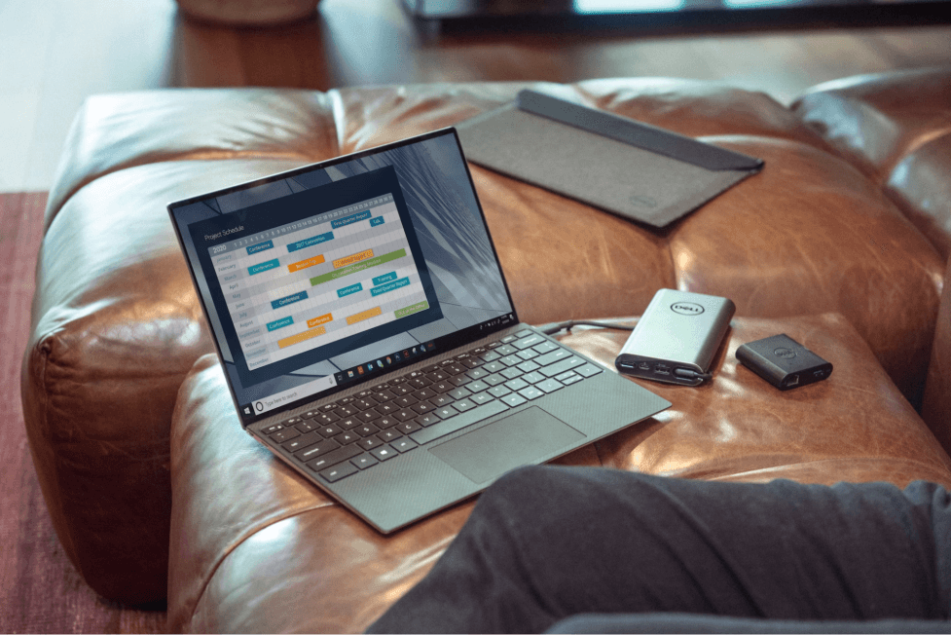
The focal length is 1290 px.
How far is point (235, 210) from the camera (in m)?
1.02
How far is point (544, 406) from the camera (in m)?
1.04
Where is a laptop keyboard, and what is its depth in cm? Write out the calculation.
Position in the image: (426, 405)
Endpoints: (283, 452), (575, 355)
Span in pixels = sqrt((575 - 283)**2 + (452 - 355)**2) = 308 px
Actual span ~ 24.7 cm
Depth = focal length * actual span / span in pixels = 1290 * 24.7 / 308 = 103.5 cm
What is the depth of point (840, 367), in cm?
112.2
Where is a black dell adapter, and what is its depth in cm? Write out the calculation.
Position in the image: (784, 362)
Endpoints: (737, 350), (831, 373)
Span in pixels = sqrt((831 - 737)**2 + (373 - 350)**2) = 97 px
Actual span ~ 8.3 cm
Depth = focal length * actual span / span in pixels = 1290 * 8.3 / 97 = 110.4 cm
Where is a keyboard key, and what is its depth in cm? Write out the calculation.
Position in the image: (458, 422)
Endpoints: (413, 439), (516, 395)
Span in pixels = sqrt((516 - 413)**2 + (439 - 395)**2) = 112 px
Actual span ~ 8.9 cm
Depth = focal length * actual span / span in pixels = 1290 * 8.9 / 112 = 102.5 cm
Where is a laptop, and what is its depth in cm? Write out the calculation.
Position in the image: (386, 331)
Endpoints: (203, 195), (558, 456)
Span in pixels = sqrt((558 - 203)**2 + (456 - 195)**2) = 441 px
Actual span ~ 35.7 cm
Depth = focal length * actual span / span in pixels = 1290 * 35.7 / 441 = 104.4 cm
